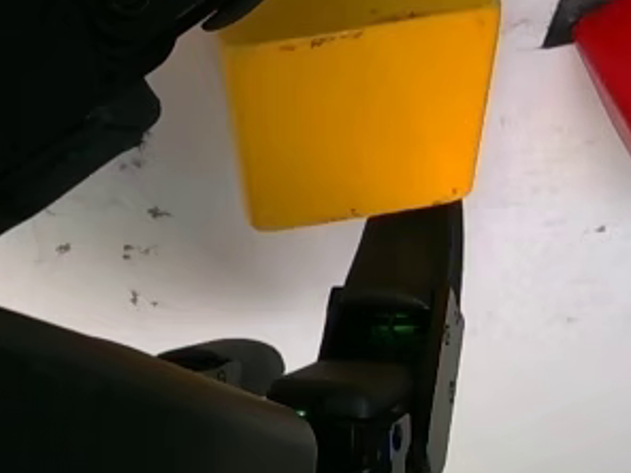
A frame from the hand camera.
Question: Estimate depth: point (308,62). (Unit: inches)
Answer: That's 5.4 in.

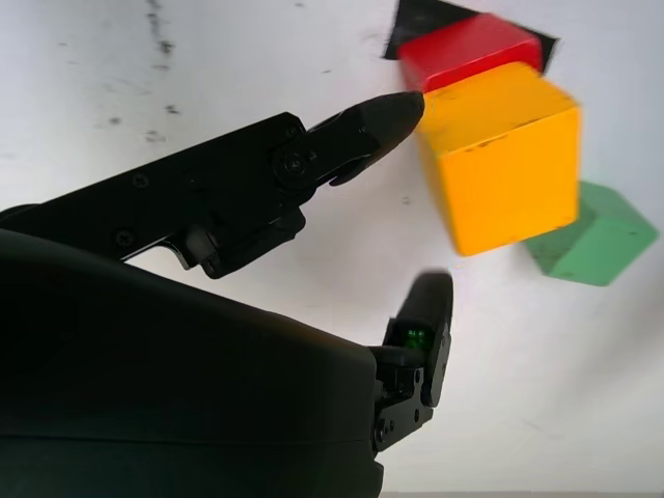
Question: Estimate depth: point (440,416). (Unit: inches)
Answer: That's 18.5 in.

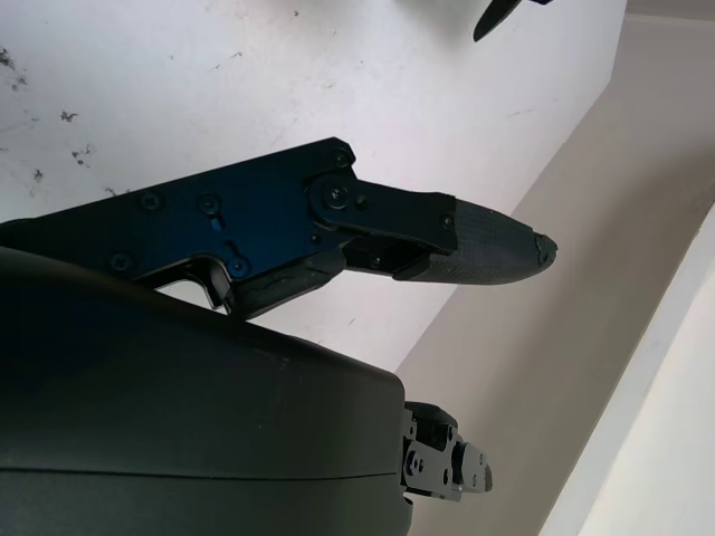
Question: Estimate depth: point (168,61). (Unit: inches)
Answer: That's 8.8 in.

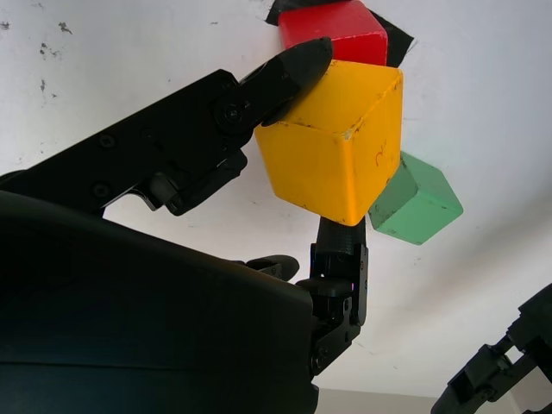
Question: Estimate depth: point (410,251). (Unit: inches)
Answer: That's 14.4 in.

